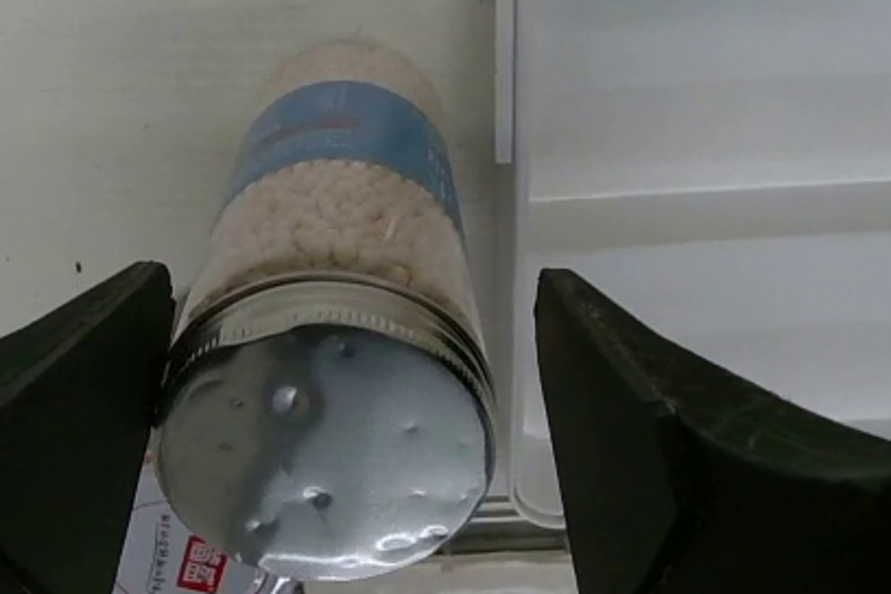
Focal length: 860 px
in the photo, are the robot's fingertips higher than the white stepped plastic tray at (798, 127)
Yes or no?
No.
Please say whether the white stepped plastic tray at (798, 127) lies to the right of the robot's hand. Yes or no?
Yes
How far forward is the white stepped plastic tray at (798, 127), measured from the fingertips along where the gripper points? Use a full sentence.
Along where the gripper points, the separation between its tips and the white stepped plastic tray at (798, 127) is 4.1 in.
